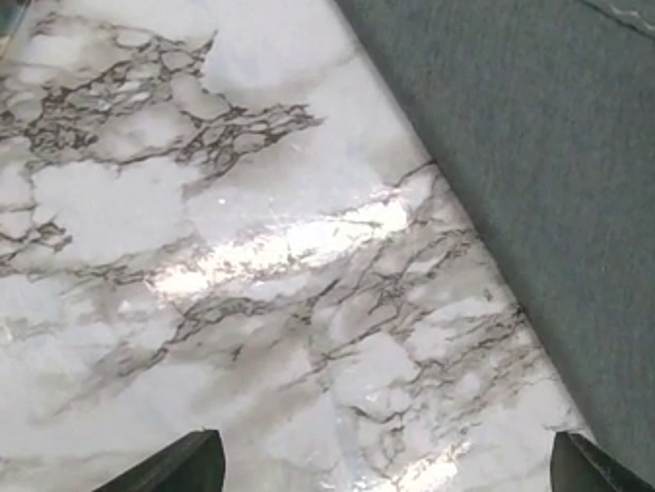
**To get my fingers lined up with the dark grey napkin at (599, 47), which way and how far do I move sideways?**
About 11.0 cm right.

**Is the gripper going to be short of the dark grey napkin even after moving 41 cm in the direction it points? Write 1 for yes and 0 for no.**
0

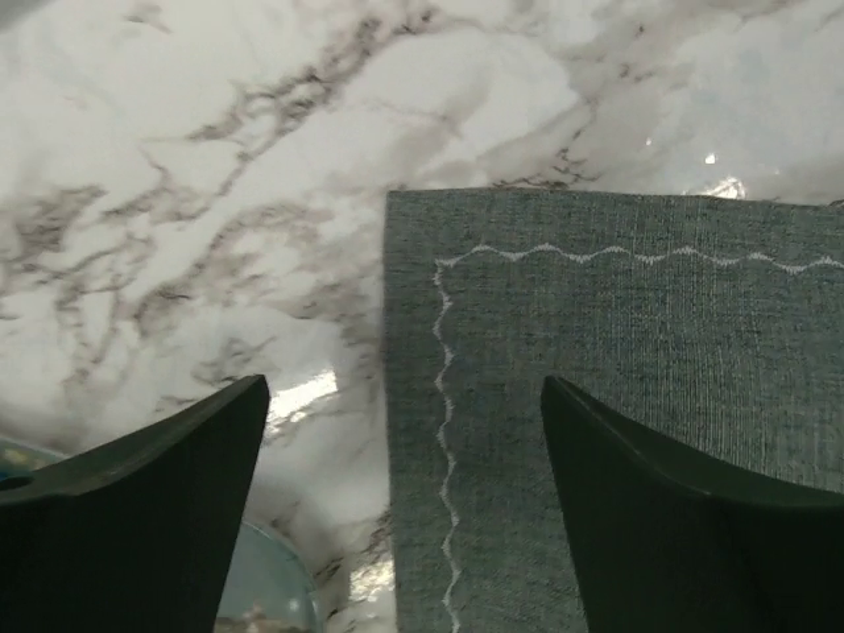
**To get my fingers lined up with the dark grey napkin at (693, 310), which way and how far do I move sideways?**
About 10.2 cm right.

**Is the gripper going to be short of the dark grey napkin even after moving 2 cm in the direction it points? Write 1 for yes and 0 for no.**
1

